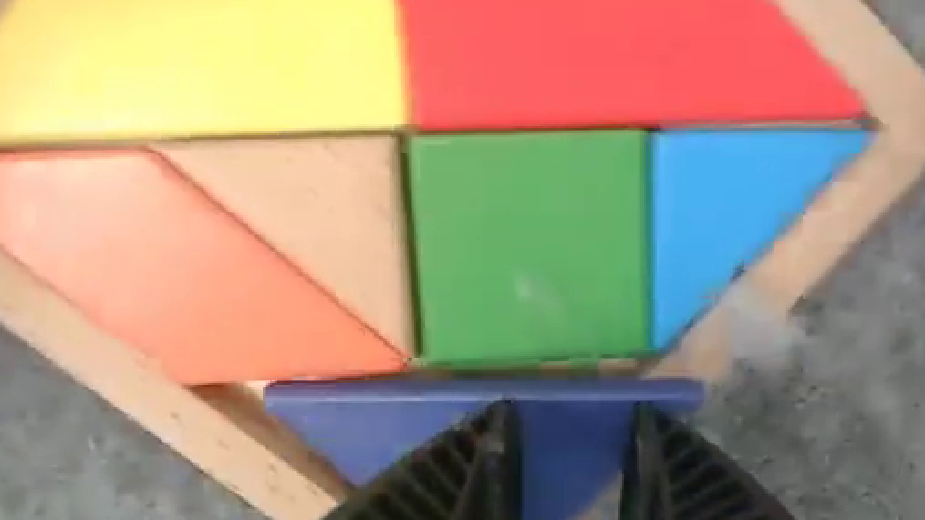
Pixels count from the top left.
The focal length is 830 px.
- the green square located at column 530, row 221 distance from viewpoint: 124 mm.
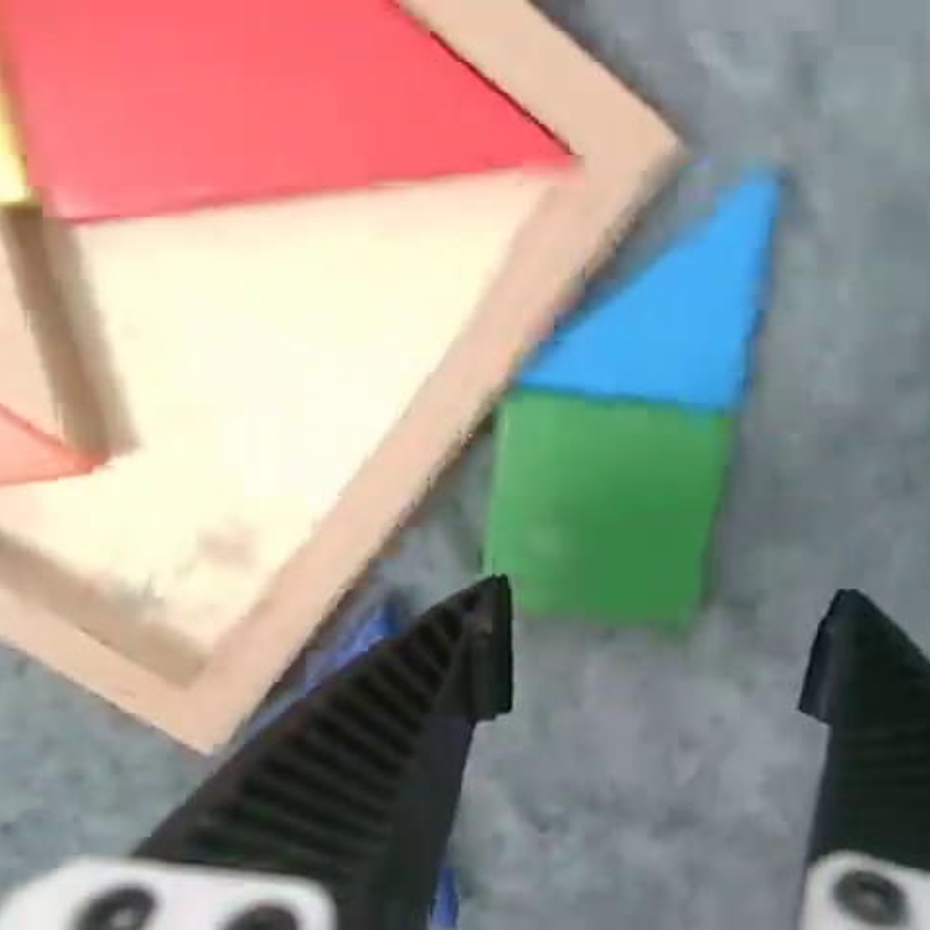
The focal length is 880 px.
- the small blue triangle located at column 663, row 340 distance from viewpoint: 129 mm.
